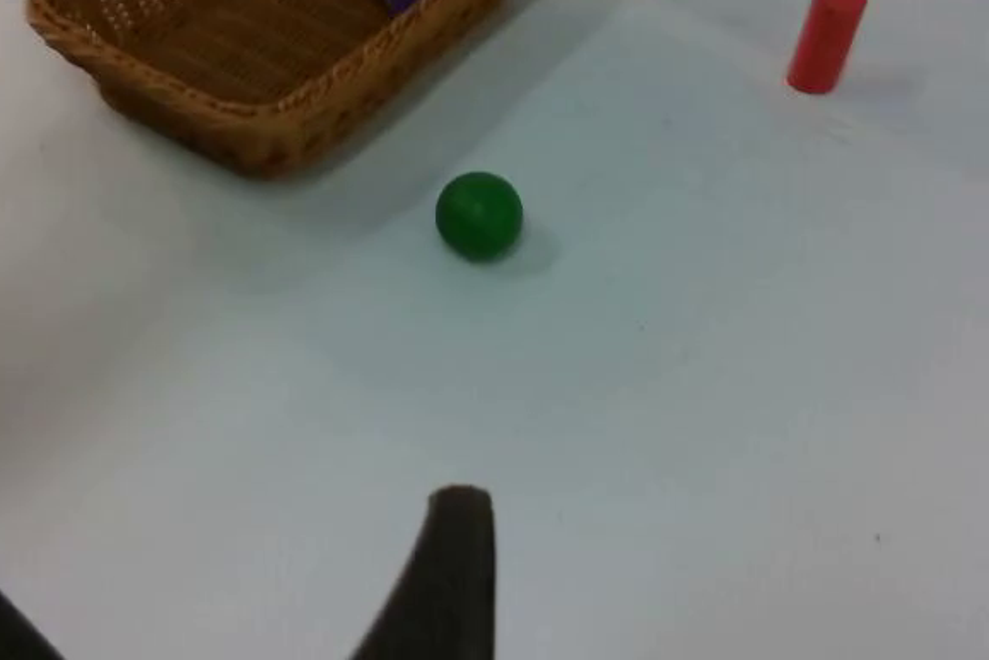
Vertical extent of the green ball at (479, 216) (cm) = 3.7
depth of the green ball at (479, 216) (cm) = 51.6
